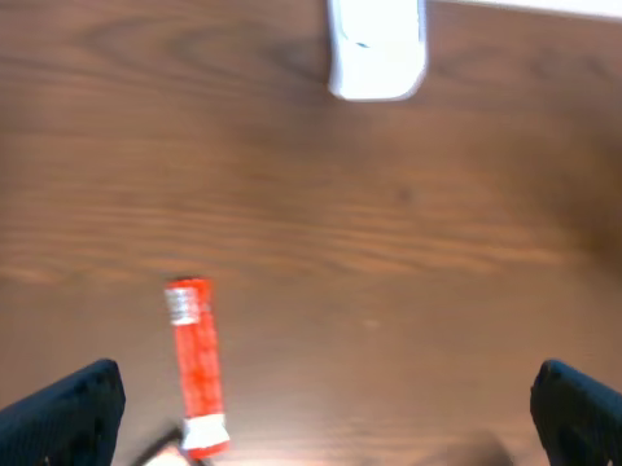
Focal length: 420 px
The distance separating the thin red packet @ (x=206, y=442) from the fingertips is 0.335 metres.
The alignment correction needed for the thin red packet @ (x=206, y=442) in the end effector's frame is 0.106 metres left and 0.260 metres down.
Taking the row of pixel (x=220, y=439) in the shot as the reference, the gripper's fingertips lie above it.
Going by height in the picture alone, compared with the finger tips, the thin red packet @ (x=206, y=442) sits lower.
